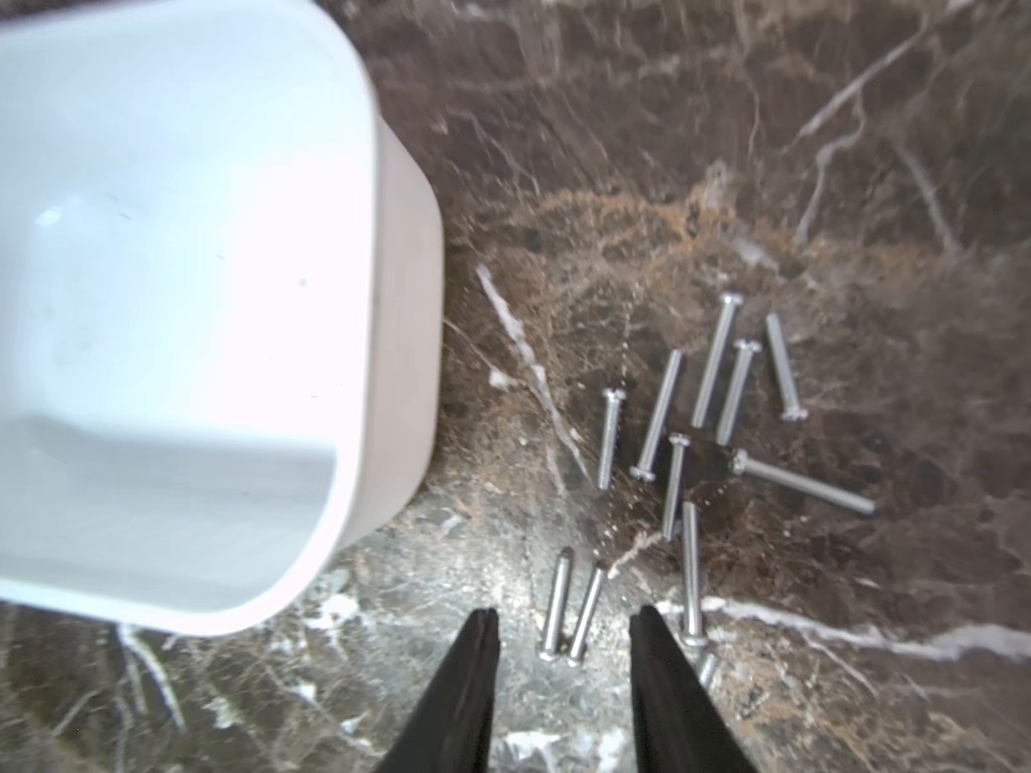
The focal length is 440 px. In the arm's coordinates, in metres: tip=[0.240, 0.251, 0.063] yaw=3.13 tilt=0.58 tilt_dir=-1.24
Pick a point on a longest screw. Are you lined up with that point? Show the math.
Longest screw: at (743, 465)
Going straight down, the gripper lands at: (596, 552)
Gap right in the image ~ 0.049 m
Gap up in the image ~ 0.032 m
Image right, in the arm's axes = (cos(yaw), sin(yaw)) = (cos(3.13), sin(3.13)) = (-1.000, 0.012)
Image up, in the arm's axes = (-sin(yaw), cos(yaw)) = (-0.012, -1.000)
Move = gap right * image right + gap up * image up = 0.049 * (-1.000, 0.012) + 0.032 * (-0.012, -1.000) = (-0.049, -0.031) m
New position = tip + move = (0.240, 0.251) + (-0.049, -0.031) = (0.191, 0.220) m
Length of the move = sqrt((-0.049)**2 + (-0.031)**2) = 0.058 m
Lined up (within 0.02 m)? 0.058 >= 0.02, so no
